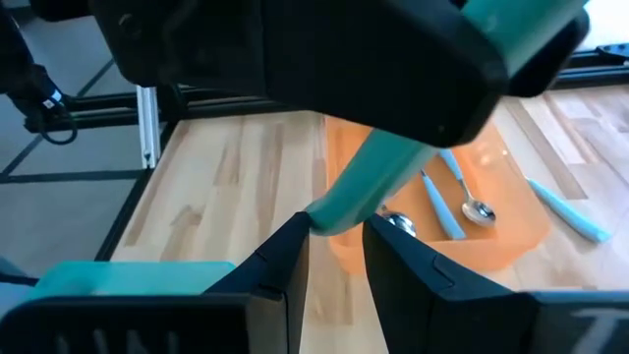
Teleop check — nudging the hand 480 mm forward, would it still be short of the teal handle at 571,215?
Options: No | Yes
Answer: No
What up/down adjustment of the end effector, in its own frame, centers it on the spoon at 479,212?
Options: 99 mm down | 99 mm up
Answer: 99 mm down
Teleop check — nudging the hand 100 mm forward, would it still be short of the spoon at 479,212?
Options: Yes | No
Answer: Yes
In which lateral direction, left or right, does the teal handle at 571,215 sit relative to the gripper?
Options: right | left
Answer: right
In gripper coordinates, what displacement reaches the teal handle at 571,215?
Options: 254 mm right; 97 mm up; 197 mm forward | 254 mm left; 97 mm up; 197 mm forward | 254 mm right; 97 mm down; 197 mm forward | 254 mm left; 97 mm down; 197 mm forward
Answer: 254 mm right; 97 mm down; 197 mm forward
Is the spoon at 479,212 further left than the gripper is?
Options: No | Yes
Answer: No
